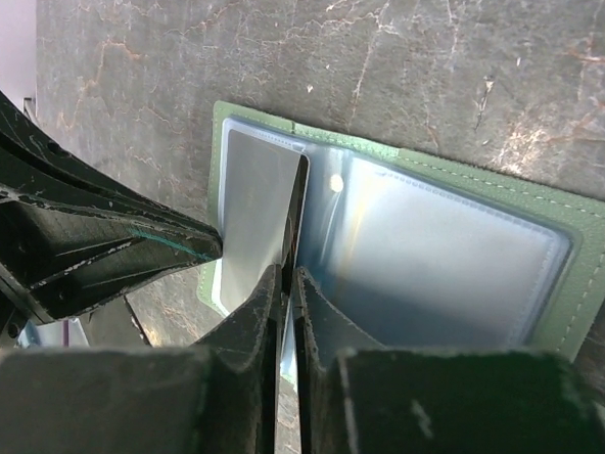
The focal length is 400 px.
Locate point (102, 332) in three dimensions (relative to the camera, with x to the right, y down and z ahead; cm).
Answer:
(-19.0, 10.1, 37.4)

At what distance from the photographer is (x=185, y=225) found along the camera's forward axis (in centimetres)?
17.9

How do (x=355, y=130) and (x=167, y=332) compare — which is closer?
(x=355, y=130)

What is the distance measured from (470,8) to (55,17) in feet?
1.540

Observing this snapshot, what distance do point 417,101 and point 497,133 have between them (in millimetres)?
25

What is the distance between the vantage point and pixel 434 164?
0.115m

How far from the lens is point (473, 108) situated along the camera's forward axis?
0.346 ft

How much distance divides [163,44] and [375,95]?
16.5 cm

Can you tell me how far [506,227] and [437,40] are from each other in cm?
5.4

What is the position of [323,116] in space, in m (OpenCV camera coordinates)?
(0.007, -0.040, 0.145)

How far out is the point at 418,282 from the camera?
118 millimetres

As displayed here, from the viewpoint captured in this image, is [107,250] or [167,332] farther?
[167,332]

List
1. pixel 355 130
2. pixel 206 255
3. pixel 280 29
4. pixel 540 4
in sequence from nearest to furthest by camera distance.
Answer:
pixel 540 4 < pixel 355 130 < pixel 280 29 < pixel 206 255

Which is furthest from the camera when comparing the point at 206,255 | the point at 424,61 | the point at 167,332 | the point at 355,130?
the point at 167,332

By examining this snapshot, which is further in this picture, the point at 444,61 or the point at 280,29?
the point at 280,29

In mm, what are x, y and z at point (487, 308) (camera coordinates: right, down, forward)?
(48, 21, 105)

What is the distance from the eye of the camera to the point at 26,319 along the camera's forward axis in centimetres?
17.0

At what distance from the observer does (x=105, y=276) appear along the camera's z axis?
180 millimetres

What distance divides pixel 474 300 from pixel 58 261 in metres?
0.162

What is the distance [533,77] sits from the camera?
94mm

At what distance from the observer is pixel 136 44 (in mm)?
264

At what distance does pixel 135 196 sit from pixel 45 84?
0.421 metres

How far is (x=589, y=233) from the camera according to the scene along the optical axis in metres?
0.089
